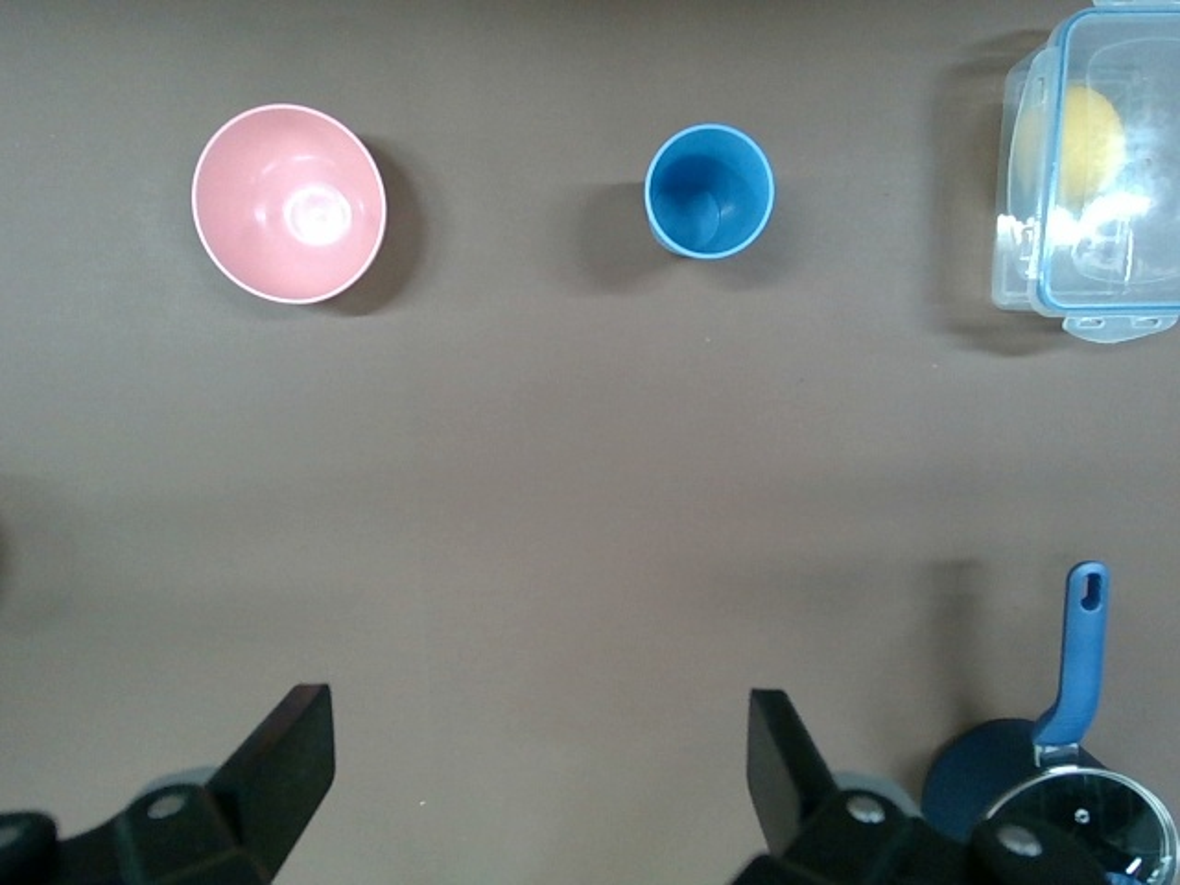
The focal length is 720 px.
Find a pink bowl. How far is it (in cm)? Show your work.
Location: (288, 194)
Edges: (288, 106), (288, 301)
Size in the image = 301 - 106 = 195 px
True size ~ 13.7 cm
Distance = focal length * true size / size in the image = 720 * 13.7 / 195 = 50.6 cm
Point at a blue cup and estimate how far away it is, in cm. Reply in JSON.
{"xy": [710, 179], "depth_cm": 53.4}
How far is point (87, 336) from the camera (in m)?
0.563
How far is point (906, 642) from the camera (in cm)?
62.3
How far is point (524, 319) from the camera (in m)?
0.571
